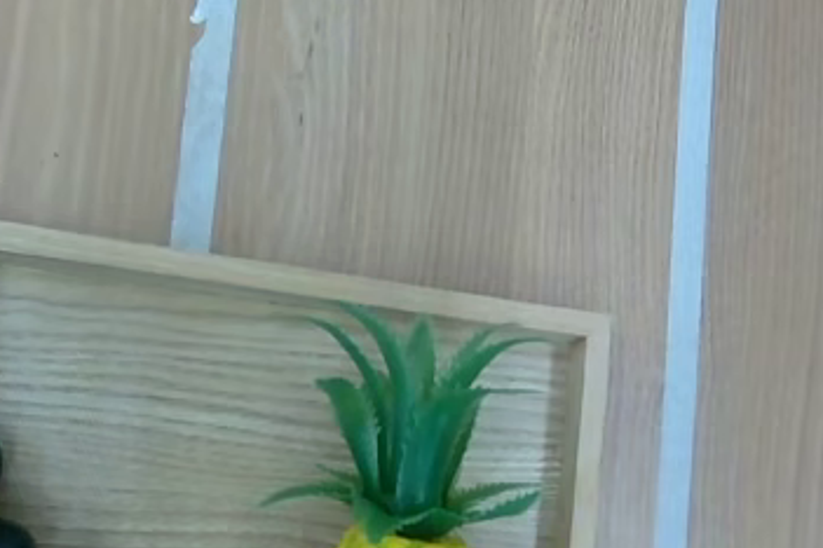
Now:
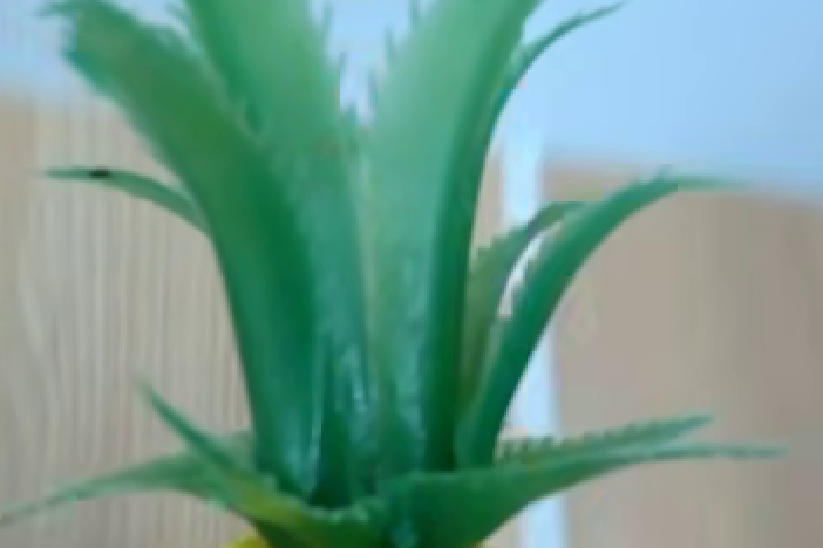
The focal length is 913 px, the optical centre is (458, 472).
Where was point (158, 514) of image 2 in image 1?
[386, 205]
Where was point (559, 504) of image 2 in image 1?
[703, 237]
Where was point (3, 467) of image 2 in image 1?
[270, 154]
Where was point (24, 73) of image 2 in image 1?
out of view
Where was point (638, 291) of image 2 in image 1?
[795, 59]
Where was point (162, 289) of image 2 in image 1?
[397, 17]
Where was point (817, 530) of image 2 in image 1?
out of view
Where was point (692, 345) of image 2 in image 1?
out of view
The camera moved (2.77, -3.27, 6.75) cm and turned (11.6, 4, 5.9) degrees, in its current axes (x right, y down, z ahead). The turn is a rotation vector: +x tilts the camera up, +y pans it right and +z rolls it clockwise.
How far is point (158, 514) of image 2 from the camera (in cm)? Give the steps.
Same point in image 1: (386, 205)
Lens distortion: small
With the camera's turn undone = (386, 205) rotated by (-11.6, -4, -5.9) degrees = (308, 407)
Shift in x = 308 - 158 = 150 px
Pixels from centre = 308 - 458 = -150 px
Depth = (focal length * move right - pixels from centre * move ahead) / shift = (913 * 2.77 - (-150) * 6.75) / 150 = (2529.01 - (-1012.5)) / 150 = 3541.51 / 150 = 23.6 cm
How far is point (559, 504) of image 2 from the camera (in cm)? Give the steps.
Same point in image 1: (703, 237)
Lens distortion: small
With the camera's turn undone = (703, 237) rotated by (-11.6, -4, -5.9) degrees = (614, 409)
Shift in y = 409 - 504 = -95 px
Pixels from centre = 409 - 472 = -63 px
Depth = (focal length * move down - pixels from centre * move ahead) / shift = (913 * (-3.27) - (-63) * 6.75) / (-95) = (-2985.51 - (-425.25)) / (-95) = -2560.26 / (-95) = 27.0 cm
